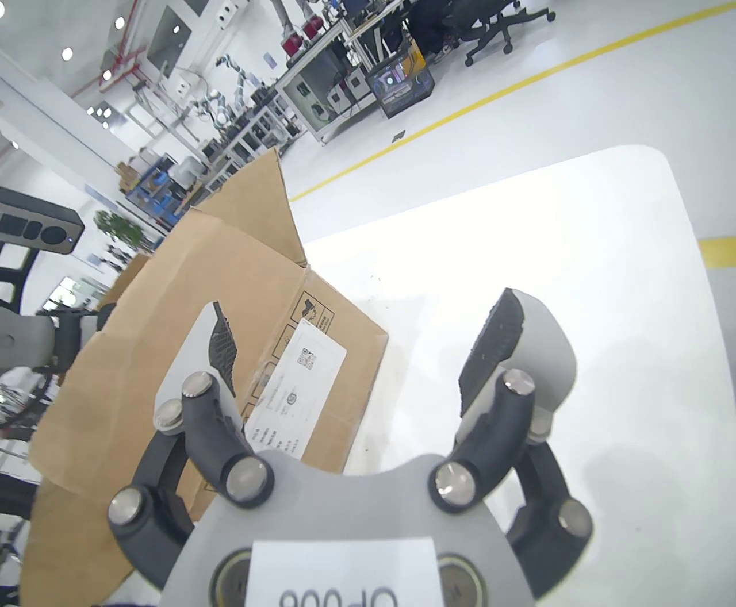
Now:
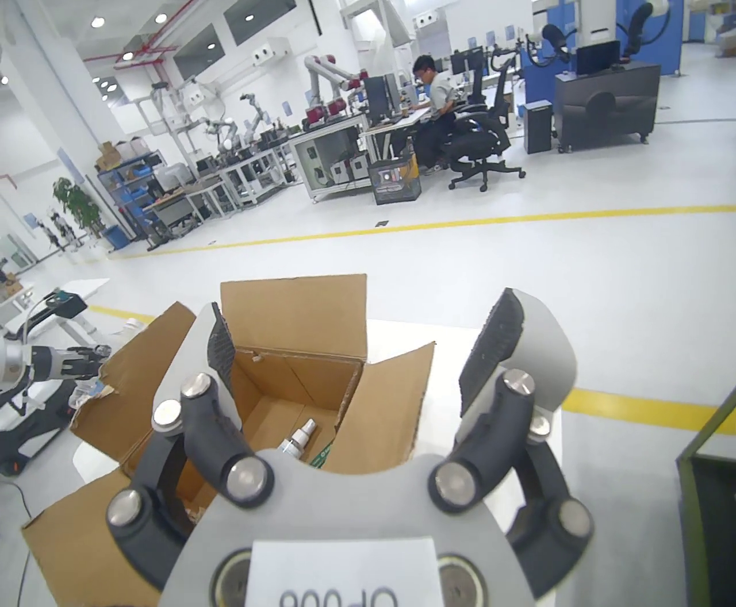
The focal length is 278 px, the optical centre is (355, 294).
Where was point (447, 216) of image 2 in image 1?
[471, 98]
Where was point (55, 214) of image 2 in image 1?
[109, 246]
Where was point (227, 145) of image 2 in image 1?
[222, 119]
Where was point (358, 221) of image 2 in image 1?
[373, 143]
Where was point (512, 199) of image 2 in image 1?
[545, 48]
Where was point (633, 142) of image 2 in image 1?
out of view
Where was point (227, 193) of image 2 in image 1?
[240, 169]
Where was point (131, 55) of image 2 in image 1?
[109, 72]
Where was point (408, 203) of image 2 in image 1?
[423, 102]
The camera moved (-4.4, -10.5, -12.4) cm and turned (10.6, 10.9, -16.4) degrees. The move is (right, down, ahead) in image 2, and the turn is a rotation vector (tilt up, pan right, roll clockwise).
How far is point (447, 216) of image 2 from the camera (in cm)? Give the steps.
Same point in image 1: (471, 98)
Lens distortion: too large to triangulate
Estimated depth ≈ 234.9 cm
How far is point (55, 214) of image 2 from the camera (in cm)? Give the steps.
Same point in image 1: (109, 246)
Lens distortion: too large to triangulate
Estimated depth ≈ 524.3 cm
